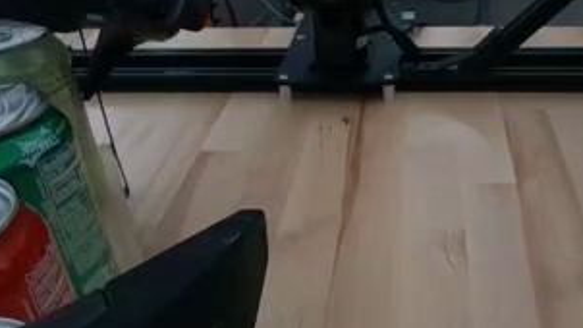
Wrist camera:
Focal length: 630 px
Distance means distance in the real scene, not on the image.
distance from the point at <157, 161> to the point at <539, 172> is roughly 33.5 centimetres
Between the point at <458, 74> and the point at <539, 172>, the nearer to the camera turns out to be the point at <539, 172>.
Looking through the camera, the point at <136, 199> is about 53.5 centimetres away.
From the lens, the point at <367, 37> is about 66.0 centimetres away.
